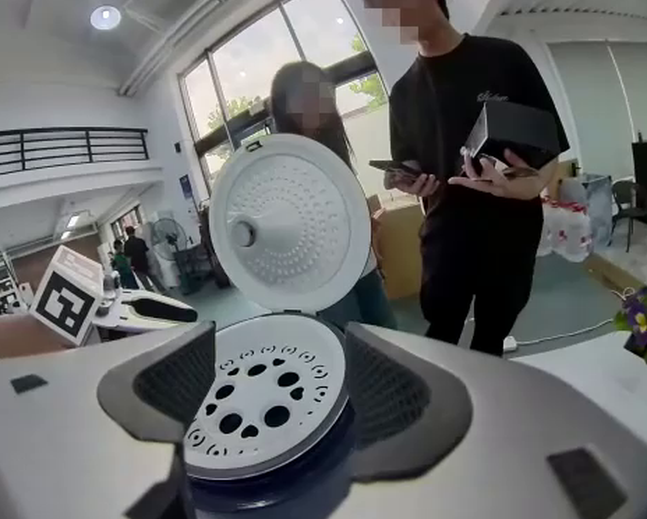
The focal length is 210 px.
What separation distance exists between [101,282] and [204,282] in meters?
4.00

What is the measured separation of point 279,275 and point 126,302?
0.721 ft

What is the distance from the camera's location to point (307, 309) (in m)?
0.31

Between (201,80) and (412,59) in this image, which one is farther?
(201,80)

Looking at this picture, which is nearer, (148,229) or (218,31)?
(218,31)

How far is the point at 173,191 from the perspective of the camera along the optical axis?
3.42m

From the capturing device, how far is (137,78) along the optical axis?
7.386 ft

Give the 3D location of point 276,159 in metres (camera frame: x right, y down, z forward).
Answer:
(-0.062, -0.138, 0.264)

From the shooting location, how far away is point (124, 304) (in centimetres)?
18.4

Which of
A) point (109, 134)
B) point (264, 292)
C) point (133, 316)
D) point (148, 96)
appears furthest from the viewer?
point (148, 96)

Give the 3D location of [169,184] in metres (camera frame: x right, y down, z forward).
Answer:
(-3.142, -1.473, 3.382)

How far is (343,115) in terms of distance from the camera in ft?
8.34

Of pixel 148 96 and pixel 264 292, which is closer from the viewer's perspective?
pixel 264 292

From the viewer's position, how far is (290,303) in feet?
1.06

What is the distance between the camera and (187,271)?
11.456 ft

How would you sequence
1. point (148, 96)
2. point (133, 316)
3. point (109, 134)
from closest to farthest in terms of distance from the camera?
point (133, 316)
point (109, 134)
point (148, 96)

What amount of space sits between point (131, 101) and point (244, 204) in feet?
19.09

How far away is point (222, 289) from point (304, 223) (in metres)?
3.26

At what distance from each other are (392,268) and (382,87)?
2366mm

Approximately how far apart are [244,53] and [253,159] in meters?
4.06

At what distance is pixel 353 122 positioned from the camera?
2550mm

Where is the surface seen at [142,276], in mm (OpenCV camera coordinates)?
(-3223, 454, 2981)

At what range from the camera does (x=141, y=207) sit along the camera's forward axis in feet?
12.95
